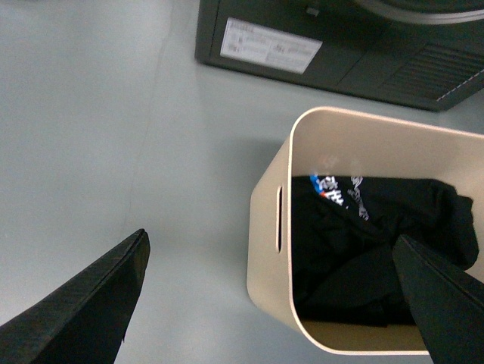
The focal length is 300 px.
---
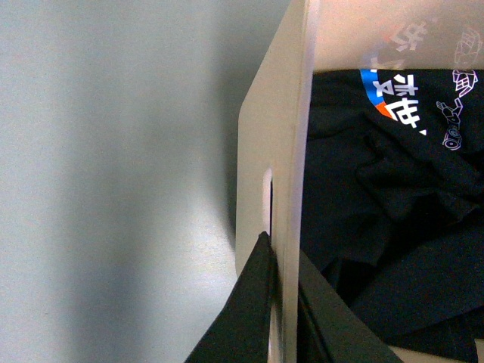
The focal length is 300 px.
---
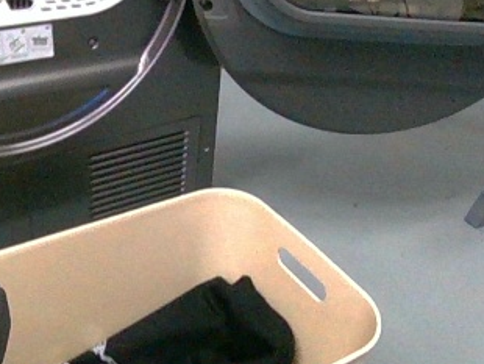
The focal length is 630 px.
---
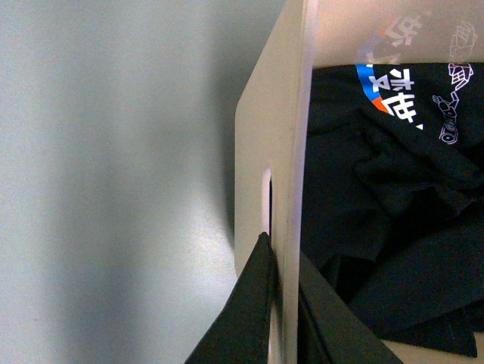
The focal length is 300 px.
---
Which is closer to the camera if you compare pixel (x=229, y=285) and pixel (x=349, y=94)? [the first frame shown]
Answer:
Pixel (x=229, y=285).
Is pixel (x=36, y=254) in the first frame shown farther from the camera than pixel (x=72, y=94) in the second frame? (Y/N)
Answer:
Y.
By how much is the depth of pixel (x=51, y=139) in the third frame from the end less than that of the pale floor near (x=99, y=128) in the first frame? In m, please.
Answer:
0.210 m.
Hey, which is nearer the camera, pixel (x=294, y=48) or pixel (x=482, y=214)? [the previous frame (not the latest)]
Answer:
Pixel (x=294, y=48).
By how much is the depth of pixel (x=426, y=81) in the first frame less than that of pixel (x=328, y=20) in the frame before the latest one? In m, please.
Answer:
0.221 m.
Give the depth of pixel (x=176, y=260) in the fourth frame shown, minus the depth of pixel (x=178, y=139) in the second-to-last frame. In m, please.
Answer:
-0.534 m.
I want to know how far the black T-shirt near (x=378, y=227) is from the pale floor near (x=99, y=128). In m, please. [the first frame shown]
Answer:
0.514 m.
